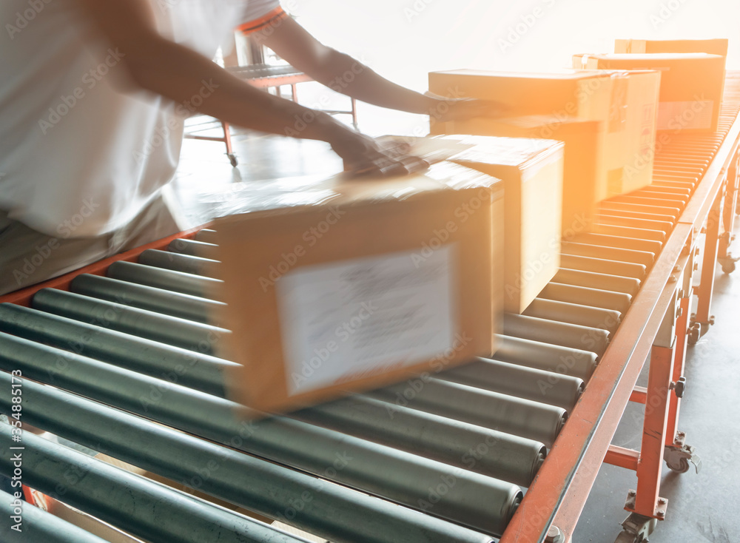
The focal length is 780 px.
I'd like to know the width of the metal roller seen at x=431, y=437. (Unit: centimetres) 5.4 cm
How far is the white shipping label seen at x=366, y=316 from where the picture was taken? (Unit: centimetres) 101.6 cm
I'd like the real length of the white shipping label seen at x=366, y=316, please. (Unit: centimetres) 23.5 cm
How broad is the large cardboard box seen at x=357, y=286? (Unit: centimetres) 36.8 cm
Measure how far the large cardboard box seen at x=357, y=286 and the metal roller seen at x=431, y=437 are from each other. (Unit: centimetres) 21.1 cm
